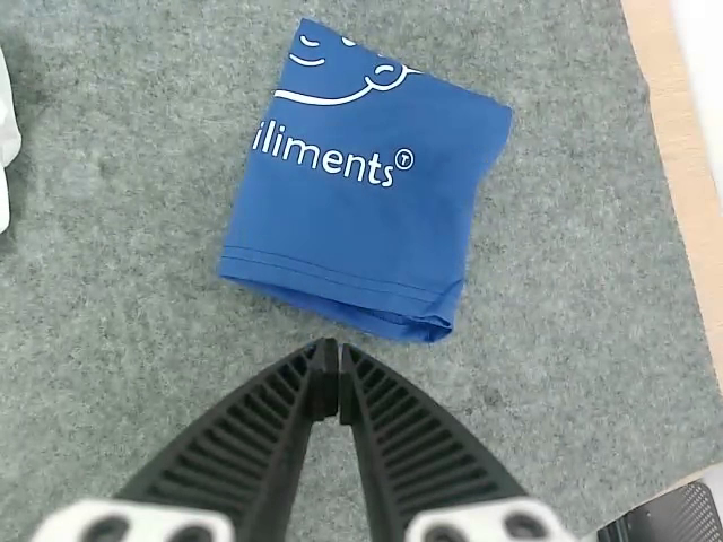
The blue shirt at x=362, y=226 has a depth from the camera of 28.2 centimetres.
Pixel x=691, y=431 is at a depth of 36.3 centimetres.
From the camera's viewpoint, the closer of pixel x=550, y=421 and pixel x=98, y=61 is pixel x=98, y=61.
